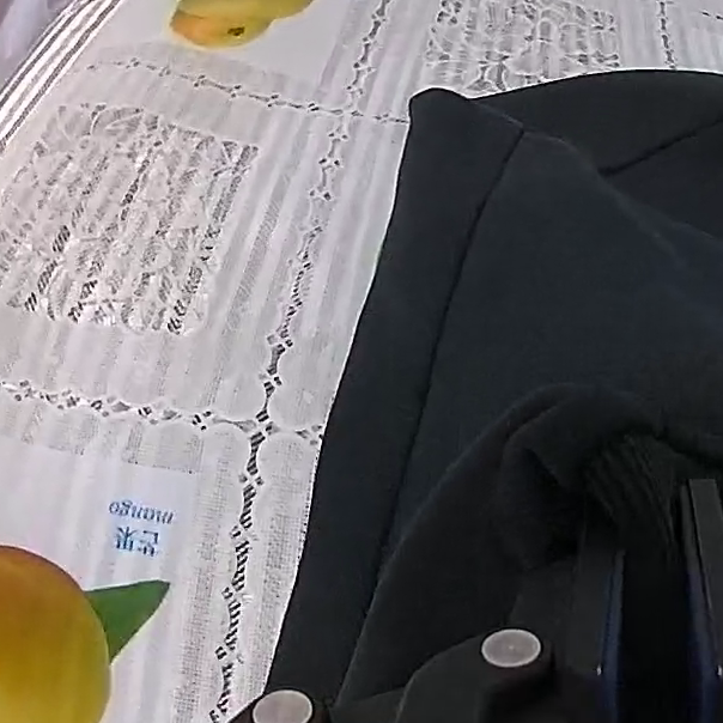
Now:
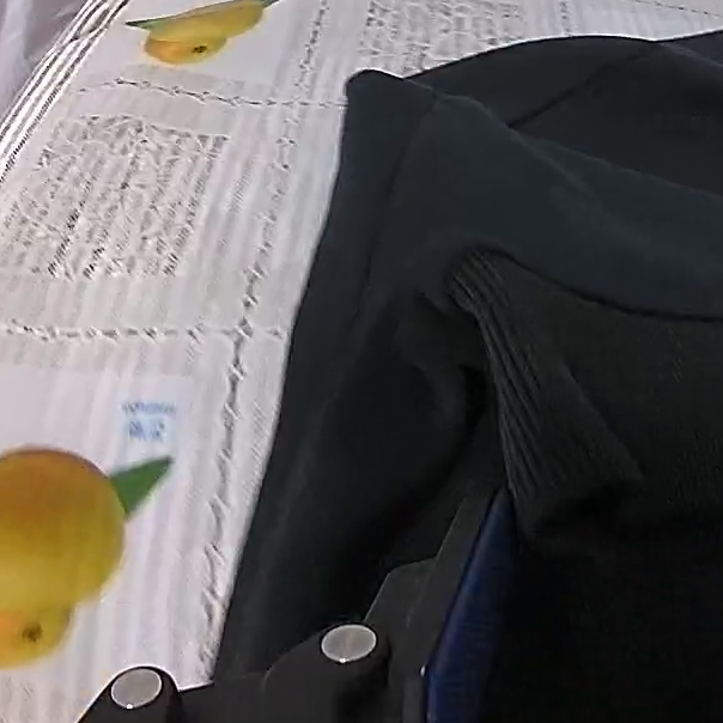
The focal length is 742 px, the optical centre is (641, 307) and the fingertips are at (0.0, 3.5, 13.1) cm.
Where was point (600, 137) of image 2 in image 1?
[710, 196]
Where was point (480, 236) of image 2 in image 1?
[567, 328]
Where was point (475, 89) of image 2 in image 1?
[569, 128]
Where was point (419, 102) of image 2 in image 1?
[504, 139]
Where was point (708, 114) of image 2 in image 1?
out of view
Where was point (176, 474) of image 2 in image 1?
[173, 605]
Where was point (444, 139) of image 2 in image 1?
[531, 190]
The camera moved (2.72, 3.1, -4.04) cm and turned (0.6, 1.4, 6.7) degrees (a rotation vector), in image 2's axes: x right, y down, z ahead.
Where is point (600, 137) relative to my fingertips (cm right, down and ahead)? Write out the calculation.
Same point in image 1: (710, 196)
Lens distortion: small
With the camera's turn undone = (710, 196) rotated by (-0.6, -1.4, -6.7) degrees = (679, 198)
Shift in x = 679 - 600 = 79 px
Pixels from centre = 679 - 641 = 38 px
Depth = (focal length * move right - pixels from centre * move ahead) / shift = (742 * 2.72 - 38 * (-4.04)) / 79 = (2018.24 - (-153.52)) / 79 = 2171.76 / 79 = 27.5 cm
Right of the camera ~ -1.6 cm
Down from the camera ~ -6.5 cm
From the fingertips = (right, down, depth) - fingertips = (-1.6, -6.5, 27.5) - (0.0, 3.5, 13.1) = (-1.6, -10.0, 14.4) cm
Would closing now pinch that exact spot? no
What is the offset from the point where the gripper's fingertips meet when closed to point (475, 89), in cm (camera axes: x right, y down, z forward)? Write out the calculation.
Same point in image 1: (569, 128)
Lens distortion: too large to triangulate
Depth ~ 27.4 cm
Right of the camera ~ -6.4 cm
Down from the camera ~ -8.5 cm
From the fingertips = (right, down, depth) - fingertips = (-6.4, -8.5, 27.4) - (0.0, 3.5, 13.1) = (-6.4, -12.0, 14.3) cm
Would closing now pinch that exact spot? no
